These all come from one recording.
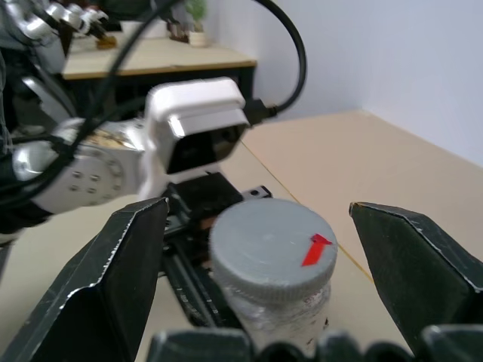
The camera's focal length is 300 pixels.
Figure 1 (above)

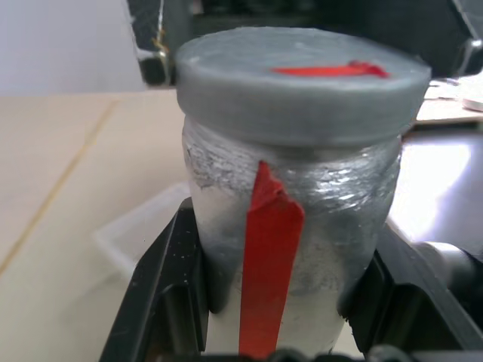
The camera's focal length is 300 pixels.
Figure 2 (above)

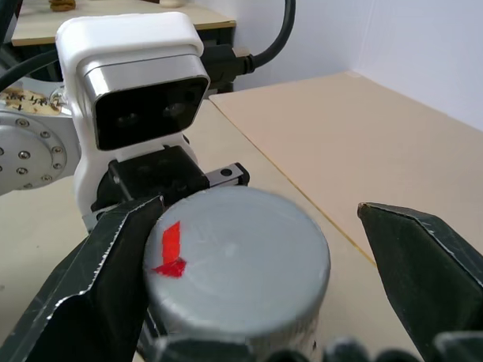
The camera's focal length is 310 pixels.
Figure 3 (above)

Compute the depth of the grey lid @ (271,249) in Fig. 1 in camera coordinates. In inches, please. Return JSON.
{"estimate_in": 4.1}

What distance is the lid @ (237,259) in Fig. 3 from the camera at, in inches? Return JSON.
{"estimate_in": 3.0}

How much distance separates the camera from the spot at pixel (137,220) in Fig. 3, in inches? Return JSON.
{"estimate_in": 3.0}

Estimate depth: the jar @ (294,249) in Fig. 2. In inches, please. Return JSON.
{"estimate_in": 2.2}

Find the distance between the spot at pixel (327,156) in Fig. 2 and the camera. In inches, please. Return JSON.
{"estimate_in": 2.0}

